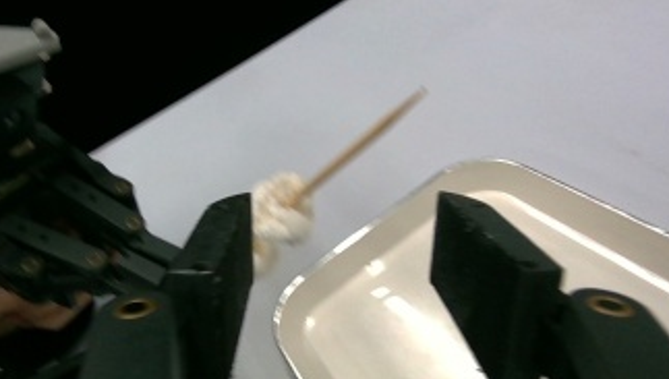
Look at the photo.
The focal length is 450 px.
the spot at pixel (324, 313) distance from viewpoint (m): 0.23
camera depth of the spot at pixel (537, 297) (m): 0.07
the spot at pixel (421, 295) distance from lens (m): 0.22
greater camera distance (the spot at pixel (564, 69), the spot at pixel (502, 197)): spot at pixel (564, 69)
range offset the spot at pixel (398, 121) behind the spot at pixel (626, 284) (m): 0.14
